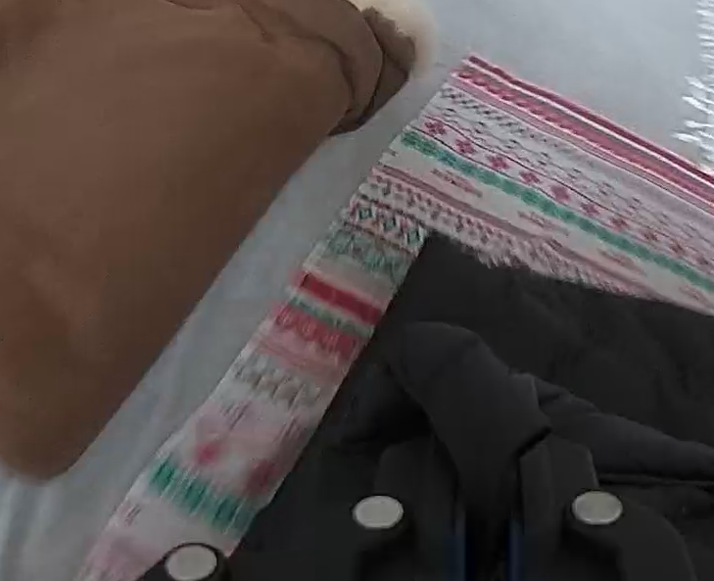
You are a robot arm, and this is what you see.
Under 430mm from the camera, the spot at (298, 24)? -> Yes.
How far apart are the spot at (666, 115) and the spot at (132, 186) in real space, point to point? -> 525mm.
closer one? the spot at (666, 115) / the spot at (132, 186) -> The spot at (132, 186).
Can you estimate how far the spot at (298, 24) is from the spot at (191, 234)? -> 143mm.
Can you estimate how far the spot at (115, 90) is from the spot at (261, 437)? -> 187mm.
What's the distance from my viewpoint to the spot at (115, 90)? -> 280mm.
